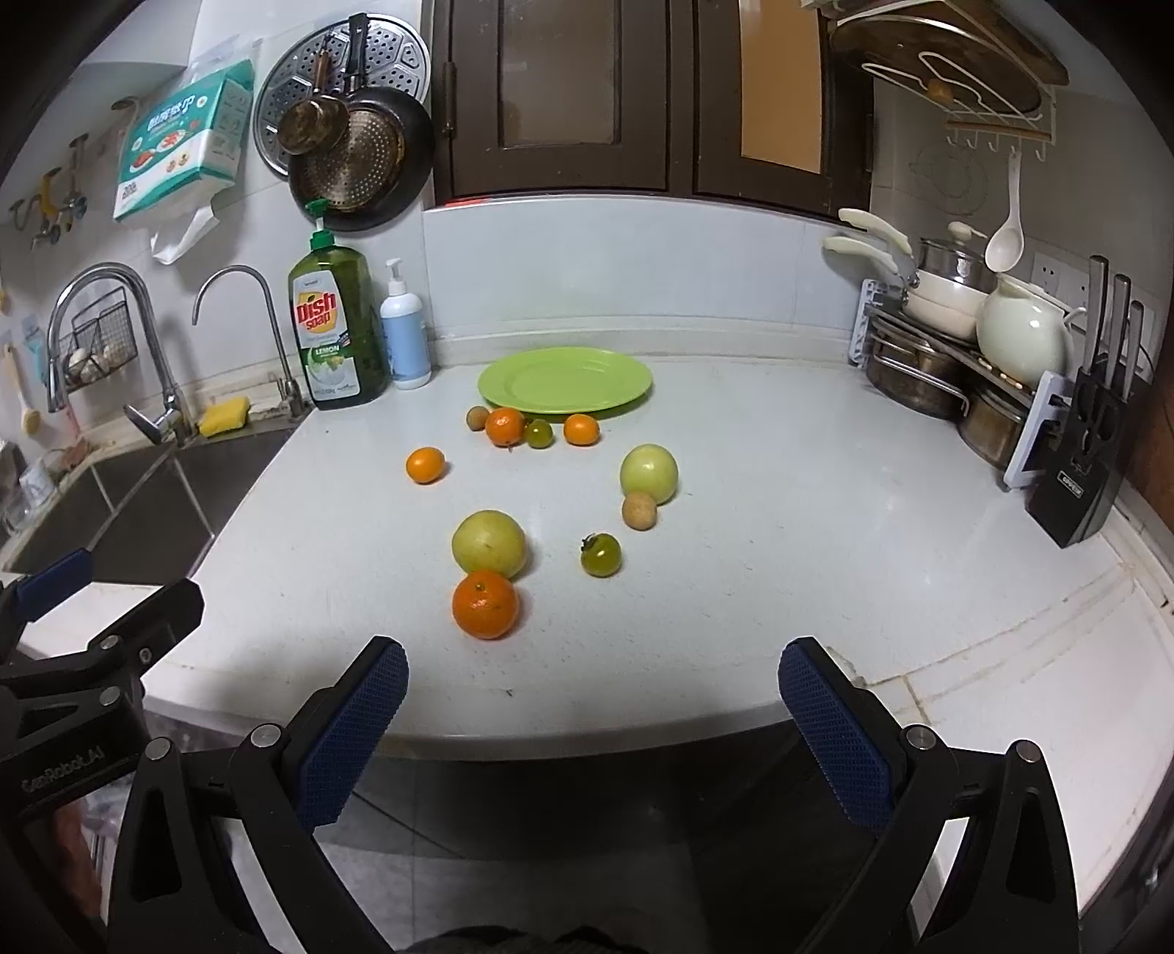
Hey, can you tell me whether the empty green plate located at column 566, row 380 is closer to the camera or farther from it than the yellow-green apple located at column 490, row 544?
farther
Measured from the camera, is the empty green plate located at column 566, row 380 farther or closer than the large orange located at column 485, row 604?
farther
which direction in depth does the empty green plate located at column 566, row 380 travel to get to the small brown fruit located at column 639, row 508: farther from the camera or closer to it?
closer
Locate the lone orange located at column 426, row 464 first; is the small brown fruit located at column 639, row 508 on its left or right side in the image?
right
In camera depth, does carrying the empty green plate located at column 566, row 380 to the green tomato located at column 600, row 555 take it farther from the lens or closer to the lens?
closer
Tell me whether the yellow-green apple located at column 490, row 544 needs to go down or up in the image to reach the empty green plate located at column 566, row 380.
up
